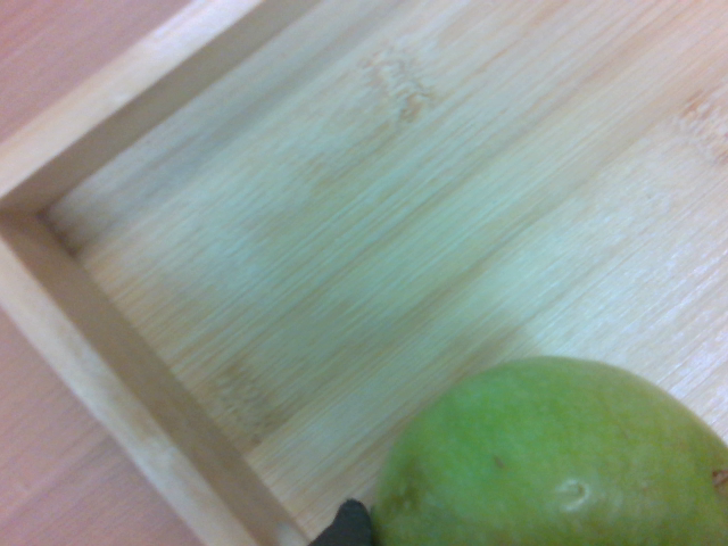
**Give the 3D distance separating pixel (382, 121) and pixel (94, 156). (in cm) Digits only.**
6.4

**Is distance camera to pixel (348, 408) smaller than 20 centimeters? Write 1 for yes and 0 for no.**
1

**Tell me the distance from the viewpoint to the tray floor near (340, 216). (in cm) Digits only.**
16.2

